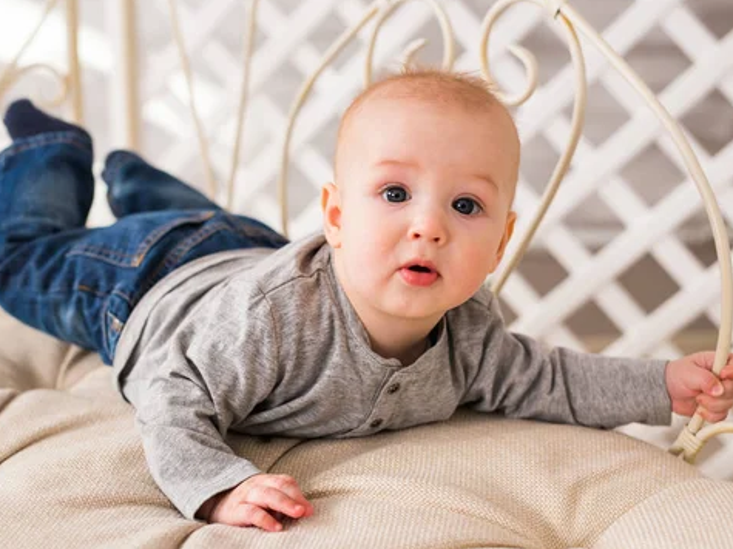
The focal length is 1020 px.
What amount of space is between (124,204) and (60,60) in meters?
1.15

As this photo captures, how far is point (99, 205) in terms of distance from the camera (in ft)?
6.91

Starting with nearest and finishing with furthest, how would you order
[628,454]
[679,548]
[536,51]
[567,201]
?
[679,548] → [628,454] → [567,201] → [536,51]

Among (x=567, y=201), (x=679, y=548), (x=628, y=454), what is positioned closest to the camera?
(x=679, y=548)

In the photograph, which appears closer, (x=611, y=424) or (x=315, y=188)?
(x=611, y=424)

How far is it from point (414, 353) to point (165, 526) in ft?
1.08

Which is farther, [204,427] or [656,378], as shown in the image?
[656,378]

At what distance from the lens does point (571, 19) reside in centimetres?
102

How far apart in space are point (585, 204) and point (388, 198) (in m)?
1.49

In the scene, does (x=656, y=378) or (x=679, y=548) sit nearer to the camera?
(x=679, y=548)

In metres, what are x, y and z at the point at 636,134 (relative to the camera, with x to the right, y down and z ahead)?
(0.42, -0.22, 1.58)

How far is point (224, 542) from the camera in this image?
0.73 meters

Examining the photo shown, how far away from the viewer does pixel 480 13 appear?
84.2 inches

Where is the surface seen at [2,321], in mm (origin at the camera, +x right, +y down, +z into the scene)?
(-451, 58, 1263)

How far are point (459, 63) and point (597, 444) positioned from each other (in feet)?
3.31

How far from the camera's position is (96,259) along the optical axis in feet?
3.86

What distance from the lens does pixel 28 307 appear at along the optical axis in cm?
120

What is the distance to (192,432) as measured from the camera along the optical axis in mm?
831

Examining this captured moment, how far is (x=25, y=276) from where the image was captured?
1.20 meters

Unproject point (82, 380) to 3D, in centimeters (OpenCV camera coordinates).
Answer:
(-32, 12, 116)

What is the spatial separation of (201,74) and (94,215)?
0.41 metres

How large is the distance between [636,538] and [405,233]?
0.30 m

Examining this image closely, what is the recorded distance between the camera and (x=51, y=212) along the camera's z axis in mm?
1274
